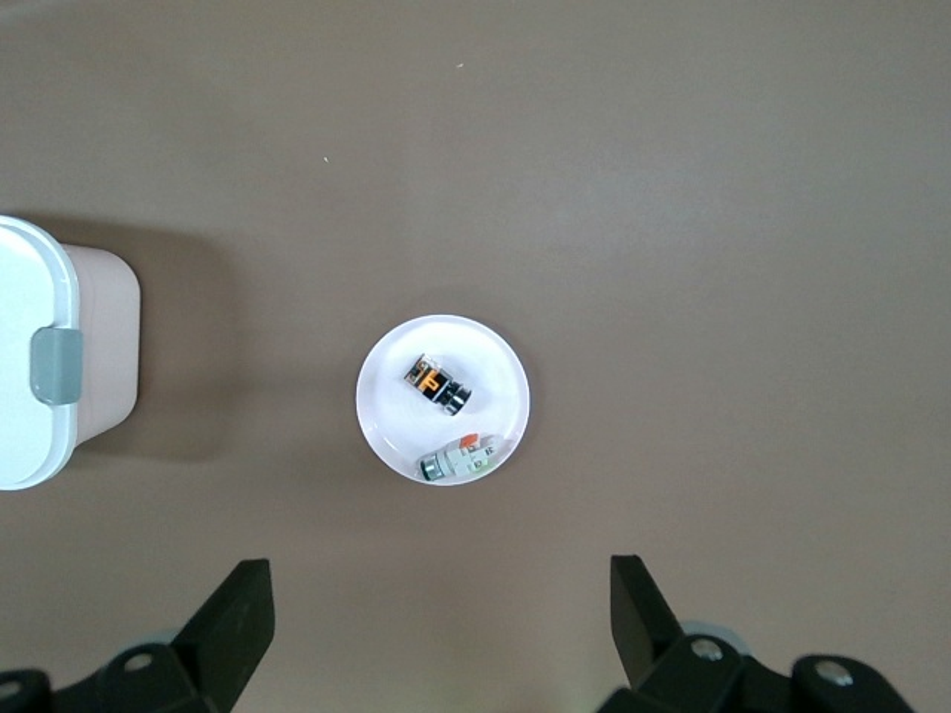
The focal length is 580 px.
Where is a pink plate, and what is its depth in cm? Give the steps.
Position in the image: (390, 424)
Opposite edges: (355, 401), (529, 401)
Size in pixels = 529 - 355 = 174 px
Physical size ≈ 18.7 cm
Depth = focal length × physical size / size in pixels = 580 × 18.7 / 174 = 62.3 cm
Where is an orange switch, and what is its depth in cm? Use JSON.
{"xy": [437, 385], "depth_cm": 59.3}
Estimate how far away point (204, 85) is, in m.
0.59
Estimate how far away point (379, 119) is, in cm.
59.2
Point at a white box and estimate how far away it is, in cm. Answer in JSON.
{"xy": [30, 297], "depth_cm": 47.3}
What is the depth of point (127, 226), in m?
0.62
